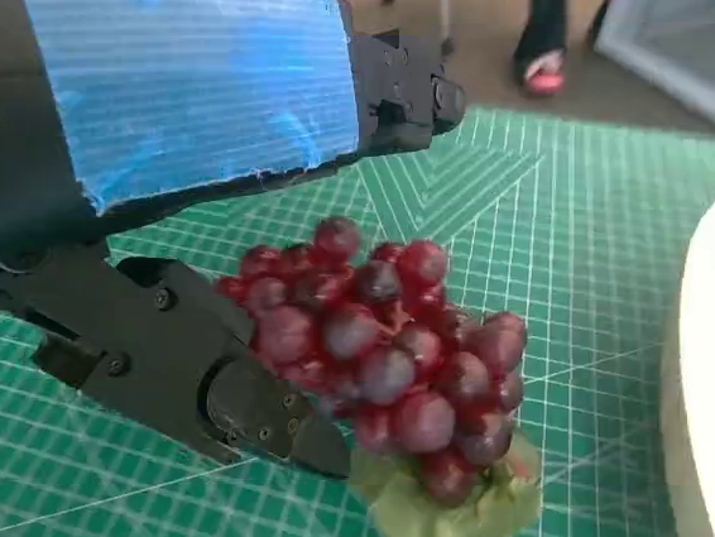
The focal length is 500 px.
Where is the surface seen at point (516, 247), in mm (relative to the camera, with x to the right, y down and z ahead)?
(79, -11, 246)

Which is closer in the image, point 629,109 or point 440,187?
point 440,187

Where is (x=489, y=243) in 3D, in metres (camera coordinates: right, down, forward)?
(0.067, -0.013, 0.248)

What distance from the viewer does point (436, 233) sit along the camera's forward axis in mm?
252

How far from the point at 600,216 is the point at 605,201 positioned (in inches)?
0.52

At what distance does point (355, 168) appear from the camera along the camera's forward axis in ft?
0.935

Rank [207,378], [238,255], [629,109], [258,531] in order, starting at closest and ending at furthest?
[207,378], [258,531], [238,255], [629,109]

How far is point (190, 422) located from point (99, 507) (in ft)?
0.387

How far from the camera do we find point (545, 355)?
0.207 meters

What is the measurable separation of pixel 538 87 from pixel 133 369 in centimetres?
149.0

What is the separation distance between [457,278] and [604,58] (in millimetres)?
1624

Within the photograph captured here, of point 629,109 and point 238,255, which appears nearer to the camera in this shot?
point 238,255

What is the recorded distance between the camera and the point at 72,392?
0.199m

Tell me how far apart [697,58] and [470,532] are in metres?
1.624

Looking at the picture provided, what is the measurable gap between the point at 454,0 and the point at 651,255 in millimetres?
1809

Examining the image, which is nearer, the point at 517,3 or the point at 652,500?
the point at 652,500

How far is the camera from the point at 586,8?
1.689 metres

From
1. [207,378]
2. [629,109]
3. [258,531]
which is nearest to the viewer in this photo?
[207,378]

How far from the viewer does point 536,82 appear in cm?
136.6

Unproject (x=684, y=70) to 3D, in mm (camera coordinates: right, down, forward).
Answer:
(929, -564, 1368)

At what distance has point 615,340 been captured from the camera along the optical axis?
0.692 ft

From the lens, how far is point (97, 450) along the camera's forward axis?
185 mm

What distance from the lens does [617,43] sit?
58.89 inches
